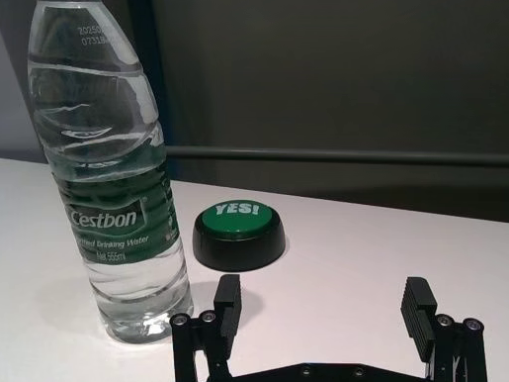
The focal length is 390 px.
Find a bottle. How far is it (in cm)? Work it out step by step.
Pixel: (108, 195)
Endpoints: (54, 180), (165, 151)
Apparent span = √((165 − 54)² + (180 − 151)²) = 115 px
Actual span ≈ 6.0 cm
Distance from the camera = focal length × actual span / apparent span = 390 × 6.0 / 115 = 20.3 cm
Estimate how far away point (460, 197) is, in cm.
90.3
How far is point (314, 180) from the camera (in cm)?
95.3
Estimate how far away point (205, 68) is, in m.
0.85
